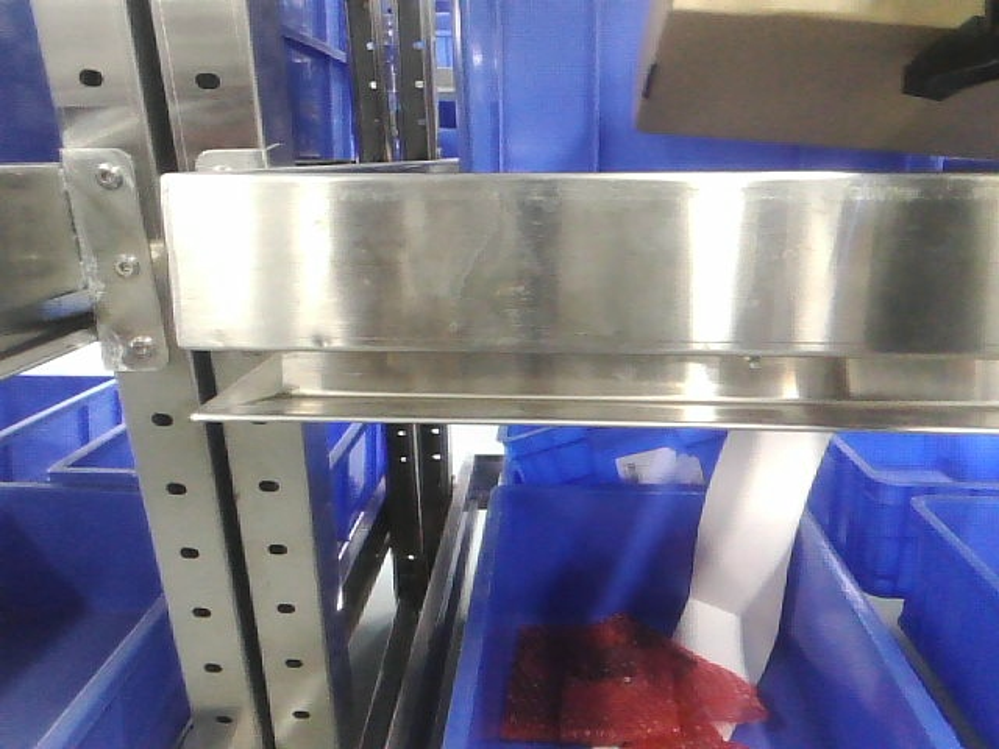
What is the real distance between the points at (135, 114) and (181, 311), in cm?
16.0
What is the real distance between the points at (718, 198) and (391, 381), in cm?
15.8
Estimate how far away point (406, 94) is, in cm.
105.5
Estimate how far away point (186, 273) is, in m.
0.30
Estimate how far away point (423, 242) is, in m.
0.30
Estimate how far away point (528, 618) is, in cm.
94.1
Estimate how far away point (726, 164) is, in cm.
53.0
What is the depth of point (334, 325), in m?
0.30
